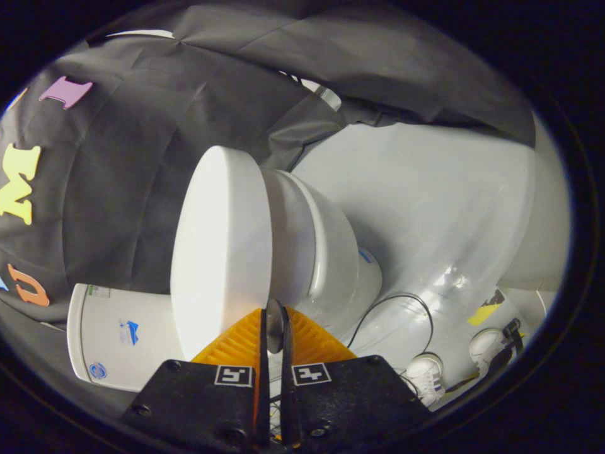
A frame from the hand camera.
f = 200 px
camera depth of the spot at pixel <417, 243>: 44 centimeters
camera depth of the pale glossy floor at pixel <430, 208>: 43 centimeters
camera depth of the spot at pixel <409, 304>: 39 centimeters
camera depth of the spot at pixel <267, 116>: 74 centimeters
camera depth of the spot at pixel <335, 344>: 9 centimeters
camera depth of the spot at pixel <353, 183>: 66 centimeters
